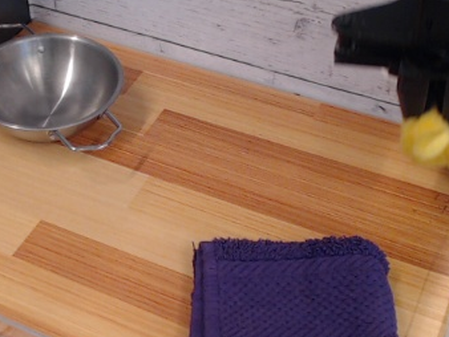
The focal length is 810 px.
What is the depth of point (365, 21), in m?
0.384
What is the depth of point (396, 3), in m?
0.385
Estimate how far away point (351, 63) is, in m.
0.406
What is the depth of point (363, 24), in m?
0.383
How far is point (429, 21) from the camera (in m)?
0.356
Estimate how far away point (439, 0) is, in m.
0.332
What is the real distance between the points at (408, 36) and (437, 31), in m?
0.017
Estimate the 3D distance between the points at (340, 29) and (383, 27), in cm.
1.9
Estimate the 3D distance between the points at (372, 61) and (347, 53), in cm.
1.3
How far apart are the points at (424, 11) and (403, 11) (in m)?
0.032
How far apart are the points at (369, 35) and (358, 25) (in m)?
0.008
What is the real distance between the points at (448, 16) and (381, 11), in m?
0.041
